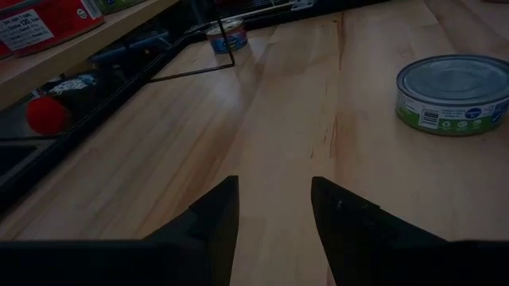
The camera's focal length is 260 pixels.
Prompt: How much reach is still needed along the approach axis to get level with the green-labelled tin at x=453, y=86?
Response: The along-axis distance from the fingertips to the green-labelled tin at x=453, y=86 works out to 11.7 centimeters.

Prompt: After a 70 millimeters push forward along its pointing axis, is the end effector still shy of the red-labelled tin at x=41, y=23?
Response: Yes.

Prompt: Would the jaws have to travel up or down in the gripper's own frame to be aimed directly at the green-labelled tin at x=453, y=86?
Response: In gripper coordinates, pointing straight at the green-labelled tin at x=453, y=86 requires the gripper to move up.

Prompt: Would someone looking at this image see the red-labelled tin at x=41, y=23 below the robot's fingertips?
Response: No.

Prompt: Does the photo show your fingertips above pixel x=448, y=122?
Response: No.

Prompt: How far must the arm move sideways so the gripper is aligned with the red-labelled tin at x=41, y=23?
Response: The left/right displacement of the red-labelled tin at x=41, y=23 relative to the tool tip is 18.0 centimeters to the left.

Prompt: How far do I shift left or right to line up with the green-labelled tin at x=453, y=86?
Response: The lateral offset of the green-labelled tin at x=453, y=86 from the gripper fingertips is 15.2 centimeters to the right.

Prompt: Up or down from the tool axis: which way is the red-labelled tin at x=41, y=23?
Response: For pointing at the red-labelled tin at x=41, y=23, the required vertical shift in the gripper's frame is up.

